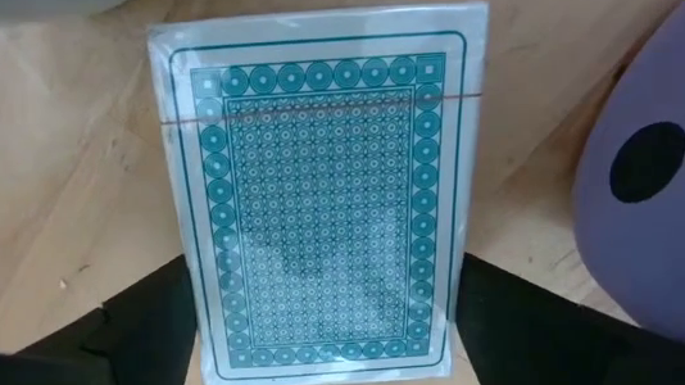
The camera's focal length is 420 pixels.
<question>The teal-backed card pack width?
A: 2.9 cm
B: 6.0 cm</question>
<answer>B</answer>
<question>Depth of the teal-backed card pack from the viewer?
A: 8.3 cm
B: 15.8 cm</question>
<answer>A</answer>
